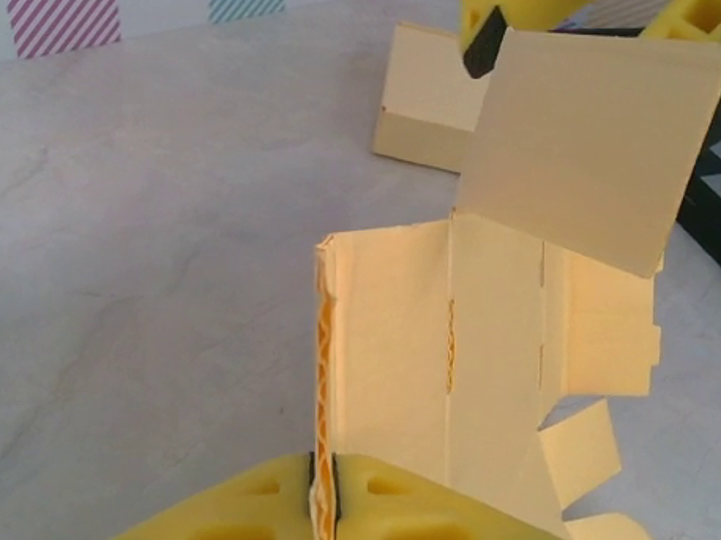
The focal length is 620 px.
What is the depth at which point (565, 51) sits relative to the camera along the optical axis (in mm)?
115

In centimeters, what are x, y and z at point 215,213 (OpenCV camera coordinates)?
(-9.8, -3.8, 41.3)

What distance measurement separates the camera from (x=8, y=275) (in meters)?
0.35

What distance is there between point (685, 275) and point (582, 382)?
22.6 centimetres

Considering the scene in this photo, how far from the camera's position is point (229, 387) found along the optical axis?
1.084 ft

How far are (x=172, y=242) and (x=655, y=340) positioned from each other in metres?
0.28

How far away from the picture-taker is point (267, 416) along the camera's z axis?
1.063ft

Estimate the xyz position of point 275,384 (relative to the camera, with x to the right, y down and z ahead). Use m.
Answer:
(-0.047, 0.062, 0.337)

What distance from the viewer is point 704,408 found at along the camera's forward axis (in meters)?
0.39

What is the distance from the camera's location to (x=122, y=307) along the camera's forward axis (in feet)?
1.14

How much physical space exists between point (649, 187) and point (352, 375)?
0.06 m

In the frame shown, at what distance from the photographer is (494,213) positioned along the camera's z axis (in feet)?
0.41

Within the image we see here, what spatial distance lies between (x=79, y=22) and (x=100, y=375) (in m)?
0.33

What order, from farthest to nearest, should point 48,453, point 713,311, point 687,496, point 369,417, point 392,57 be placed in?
point 392,57 > point 713,311 > point 687,496 > point 48,453 > point 369,417

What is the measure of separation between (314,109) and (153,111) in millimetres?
131

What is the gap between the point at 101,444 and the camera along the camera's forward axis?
294 mm

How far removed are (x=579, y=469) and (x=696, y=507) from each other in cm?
10.6

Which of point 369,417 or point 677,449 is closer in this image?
point 369,417

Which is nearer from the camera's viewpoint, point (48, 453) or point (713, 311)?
point (48, 453)

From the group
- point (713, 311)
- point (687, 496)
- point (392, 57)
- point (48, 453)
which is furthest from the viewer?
point (392, 57)

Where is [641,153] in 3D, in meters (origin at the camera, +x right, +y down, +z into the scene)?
(0.047, -0.019, 0.105)

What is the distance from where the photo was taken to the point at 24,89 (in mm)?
459

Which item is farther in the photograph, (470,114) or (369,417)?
(470,114)
